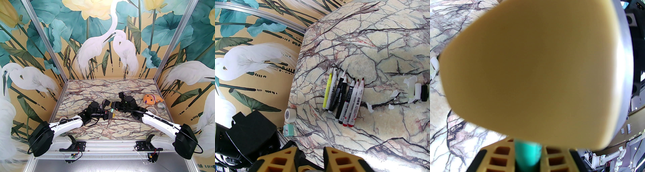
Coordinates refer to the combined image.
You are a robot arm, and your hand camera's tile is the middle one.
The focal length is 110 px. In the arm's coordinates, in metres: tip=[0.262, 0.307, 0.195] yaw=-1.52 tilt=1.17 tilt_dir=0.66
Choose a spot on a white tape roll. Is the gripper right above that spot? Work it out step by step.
White tape roll: at (290, 115)
Spot straight below the gripper: (384, 127)
Offset right in the picture ≈ -0.407 m
Offset up in the picture ≈ 0.083 m
Picture right, in the arm's axes = (cos(yaw), sin(yaw)) = (cos(-1.52), sin(-1.52)) = (0.051, -0.999)
Picture up, in the arm's axes = (-sin(yaw), cos(yaw)) = (0.999, 0.051)
Move = offset right × picture right + offset up × picture up = -0.407 × (0.051, -0.999) + 0.083 × (0.999, 0.051) = (0.062, 0.411) m
Goal = tip + move = (0.262, 0.307) + (0.062, 0.411) = (0.324, 0.718) m
Distance to move = √(0.062² + 0.411²) = 0.416 m
Lined up (within 0.02 m)? 0.416 ≥ 0.02, so no
